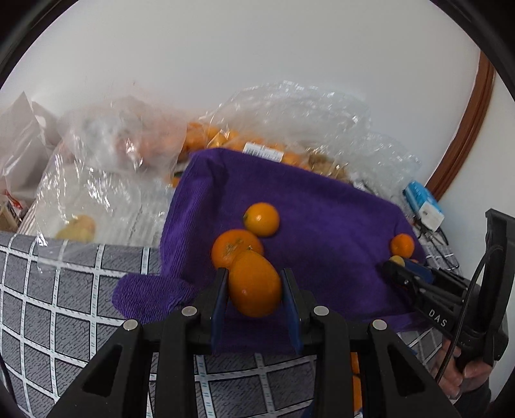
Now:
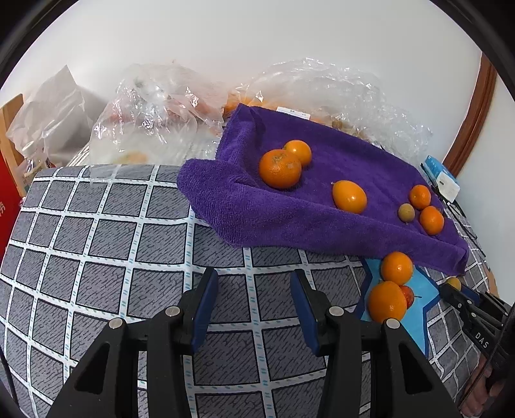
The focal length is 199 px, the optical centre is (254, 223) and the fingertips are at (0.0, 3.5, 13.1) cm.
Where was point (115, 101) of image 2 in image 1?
[59, 152]
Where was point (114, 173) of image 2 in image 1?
[61, 253]
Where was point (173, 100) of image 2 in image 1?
[121, 148]
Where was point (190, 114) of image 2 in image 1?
[140, 163]
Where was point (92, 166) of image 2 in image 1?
[40, 241]
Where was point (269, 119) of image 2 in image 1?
[233, 163]
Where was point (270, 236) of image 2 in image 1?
[223, 348]
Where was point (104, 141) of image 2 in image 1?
[48, 207]
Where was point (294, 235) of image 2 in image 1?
[245, 346]
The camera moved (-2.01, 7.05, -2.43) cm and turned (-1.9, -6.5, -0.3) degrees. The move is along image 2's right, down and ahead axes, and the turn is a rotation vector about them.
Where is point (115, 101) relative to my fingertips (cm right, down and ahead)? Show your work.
In image 1: (59, 152)
Lens distortion: too large to triangulate
Depth by eye ≈ 16.8 cm
Right of the camera ≈ -17.6 cm
Down from the camera ≈ -15.5 cm
From the fingertips = (right, down, depth) − fingertips = (-17.6, -15.5, 16.8) − (0.0, 3.5, 13.1) = (-17.6, -19.0, 3.7) cm
Between the fingers? no
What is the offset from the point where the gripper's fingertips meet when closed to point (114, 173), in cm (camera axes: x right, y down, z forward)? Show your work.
In image 1: (61, 253)
Lens distortion: too large to triangulate
Depth by eye ≈ 15.3 cm
Right of the camera ≈ -13.6 cm
Down from the camera ≈ -4.8 cm
From the fingertips = (right, down, depth) − fingertips = (-13.6, -4.8, 15.3) − (0.0, 3.5, 13.1) = (-13.6, -8.3, 2.2) cm
Between the fingers? no
